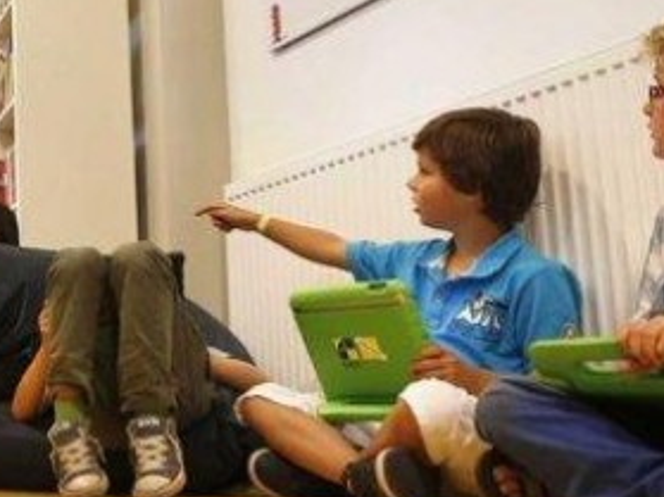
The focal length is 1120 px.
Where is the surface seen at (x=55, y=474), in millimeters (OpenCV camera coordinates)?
(-455, 375, 1827)

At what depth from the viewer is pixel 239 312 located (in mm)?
2954

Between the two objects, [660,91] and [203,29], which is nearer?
[660,91]

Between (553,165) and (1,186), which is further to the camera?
(1,186)

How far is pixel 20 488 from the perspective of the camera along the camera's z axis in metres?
1.98

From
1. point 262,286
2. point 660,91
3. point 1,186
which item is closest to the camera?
point 660,91

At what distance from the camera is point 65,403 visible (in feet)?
5.77

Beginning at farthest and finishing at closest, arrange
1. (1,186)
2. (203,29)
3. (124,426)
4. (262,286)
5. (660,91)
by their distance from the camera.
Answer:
(1,186), (203,29), (262,286), (124,426), (660,91)

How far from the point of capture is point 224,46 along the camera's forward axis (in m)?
3.37

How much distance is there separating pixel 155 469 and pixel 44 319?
35 cm

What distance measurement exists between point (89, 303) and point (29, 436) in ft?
1.03

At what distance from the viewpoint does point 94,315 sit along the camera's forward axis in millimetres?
1806

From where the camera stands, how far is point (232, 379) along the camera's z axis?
2.18 meters

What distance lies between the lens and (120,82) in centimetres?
365

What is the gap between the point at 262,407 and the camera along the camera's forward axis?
1.82 metres

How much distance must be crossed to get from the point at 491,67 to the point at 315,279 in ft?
2.18

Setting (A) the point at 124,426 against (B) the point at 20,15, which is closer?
(A) the point at 124,426

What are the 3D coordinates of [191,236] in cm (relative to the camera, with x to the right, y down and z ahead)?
(-42, -4, 334)

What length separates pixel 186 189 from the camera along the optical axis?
3.35 metres

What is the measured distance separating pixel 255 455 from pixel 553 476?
62cm

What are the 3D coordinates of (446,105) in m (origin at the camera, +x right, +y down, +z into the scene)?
(0.24, -0.30, 2.39)

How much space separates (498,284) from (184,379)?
54 centimetres

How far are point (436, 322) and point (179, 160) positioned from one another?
158 centimetres
